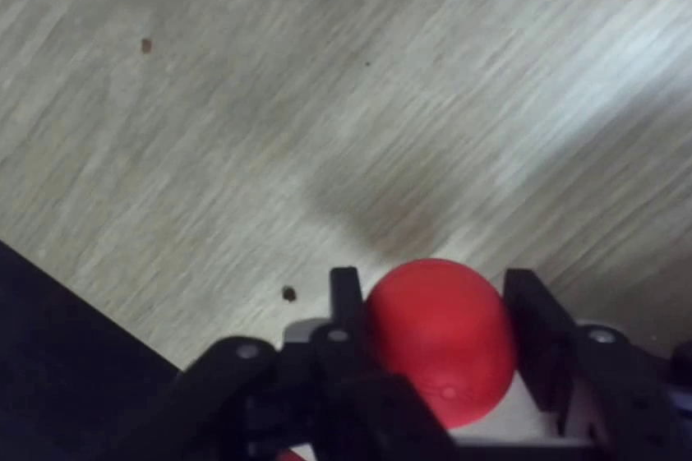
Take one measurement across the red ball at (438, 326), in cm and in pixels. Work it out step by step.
Actual size ≈ 4.1 cm
Edge pixels: (386, 274), (506, 394)
Size in pixels = √((506 - 386)² + (394 - 274)²) = 170 px
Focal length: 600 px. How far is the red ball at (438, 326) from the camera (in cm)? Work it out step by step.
Distance from the camera = focal length · actual size / size in pixels = 600 · 4.1 / 170 = 14.5 cm
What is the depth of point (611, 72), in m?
0.17
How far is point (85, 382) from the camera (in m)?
1.04
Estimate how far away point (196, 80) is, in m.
0.18
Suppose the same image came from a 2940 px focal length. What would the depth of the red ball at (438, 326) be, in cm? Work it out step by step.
Distance from the camera = focal length · actual size / size in pixels = 2940 · 4.1 / 170 = 70.9 cm
